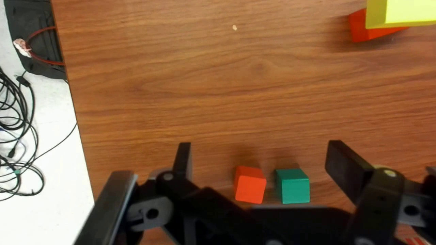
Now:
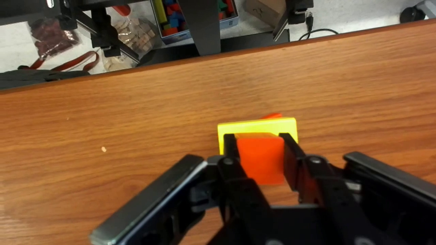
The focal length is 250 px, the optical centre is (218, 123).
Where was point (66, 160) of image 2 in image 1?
[197, 37]
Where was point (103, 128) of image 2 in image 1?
[234, 5]
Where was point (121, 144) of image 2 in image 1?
[252, 23]
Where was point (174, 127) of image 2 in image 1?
[306, 7]
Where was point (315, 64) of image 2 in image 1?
out of view
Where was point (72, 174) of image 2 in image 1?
[202, 51]
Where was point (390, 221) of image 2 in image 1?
on the gripper
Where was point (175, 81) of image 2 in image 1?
out of view
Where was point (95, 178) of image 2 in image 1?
[224, 56]
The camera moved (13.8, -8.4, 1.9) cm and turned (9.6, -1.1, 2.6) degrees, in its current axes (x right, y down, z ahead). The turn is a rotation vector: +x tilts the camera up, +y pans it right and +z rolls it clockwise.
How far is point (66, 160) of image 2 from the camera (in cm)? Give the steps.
In image 1: (197, 37)
Lens distortion: small
With the camera's turn undone = (197, 37) rotated by (-9.6, 1.1, -2.6) degrees = (200, 83)
Parallax in x = 200 - 66 = 134 px
Pixels from centre = 200 - 218 = -18 px
Depth = (focal length × move right - pixels from centre × move ahead) / parallax = (250 × 13.8 - (-18) × 1.9) / 134 = (3450 - (-34.2)) / 134 = 3484.2 / 134 = 26.0 cm
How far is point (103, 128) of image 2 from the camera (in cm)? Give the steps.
In image 1: (234, 5)
Lens distortion: small
With the camera's turn undone = (234, 5) rotated by (-9.6, 1.1, -2.6) degrees = (234, 52)
Parallax in x = 234 - 103 = 131 px
Pixels from centre = 234 - 218 = 16 px
Depth = (focal length × move right - pixels from centre × move ahead) / parallax = (250 × 13.8 - 16 × 1.9) / 131 = (3450 - 30.4) / 131 = 3419.6 / 131 = 26.1 cm
